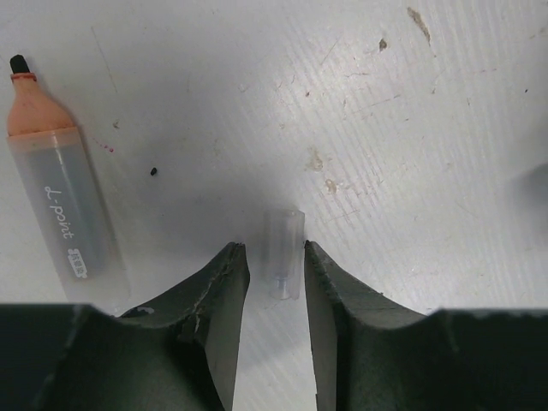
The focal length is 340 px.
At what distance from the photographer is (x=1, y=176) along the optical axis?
0.433 feet

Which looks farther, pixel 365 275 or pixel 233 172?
pixel 365 275

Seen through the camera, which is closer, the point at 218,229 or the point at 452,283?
the point at 218,229

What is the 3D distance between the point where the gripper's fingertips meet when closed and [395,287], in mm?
66

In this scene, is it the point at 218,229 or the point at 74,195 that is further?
the point at 218,229

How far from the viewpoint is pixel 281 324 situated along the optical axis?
0.546 ft

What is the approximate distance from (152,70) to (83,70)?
25 mm

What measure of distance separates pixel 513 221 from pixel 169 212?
0.163 m

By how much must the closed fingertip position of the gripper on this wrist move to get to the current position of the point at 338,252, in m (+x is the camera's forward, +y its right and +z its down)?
(0.008, 0.030, 0.002)

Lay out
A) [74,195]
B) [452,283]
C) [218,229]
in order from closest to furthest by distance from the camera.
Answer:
1. [74,195]
2. [218,229]
3. [452,283]

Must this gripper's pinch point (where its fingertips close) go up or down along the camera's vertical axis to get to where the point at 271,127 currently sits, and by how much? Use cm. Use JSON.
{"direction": "up", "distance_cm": 5.2}

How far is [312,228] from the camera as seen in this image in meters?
0.153

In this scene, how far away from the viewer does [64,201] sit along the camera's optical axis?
125 mm

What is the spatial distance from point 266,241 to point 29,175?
95mm

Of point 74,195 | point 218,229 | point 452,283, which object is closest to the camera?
point 74,195

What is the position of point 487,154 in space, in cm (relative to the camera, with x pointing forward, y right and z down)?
(15.1, 9.7, -2.5)

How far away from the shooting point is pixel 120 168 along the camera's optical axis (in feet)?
0.447

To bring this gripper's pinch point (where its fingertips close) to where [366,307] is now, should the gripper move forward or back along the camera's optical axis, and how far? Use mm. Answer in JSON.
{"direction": "back", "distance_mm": 72}

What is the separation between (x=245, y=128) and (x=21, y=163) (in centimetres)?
8.3

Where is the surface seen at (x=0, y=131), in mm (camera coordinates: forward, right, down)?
(127, -105, -30)

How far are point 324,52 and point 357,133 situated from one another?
3.5 centimetres

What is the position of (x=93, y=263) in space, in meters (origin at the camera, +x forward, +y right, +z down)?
(0.134, -0.073, 0.022)

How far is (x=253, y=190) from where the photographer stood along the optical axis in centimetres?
14.5

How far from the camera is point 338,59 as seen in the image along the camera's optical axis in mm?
133

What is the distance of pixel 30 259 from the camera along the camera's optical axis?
0.143 meters

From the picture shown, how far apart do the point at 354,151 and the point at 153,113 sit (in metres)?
0.084

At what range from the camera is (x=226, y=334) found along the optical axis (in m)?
0.083
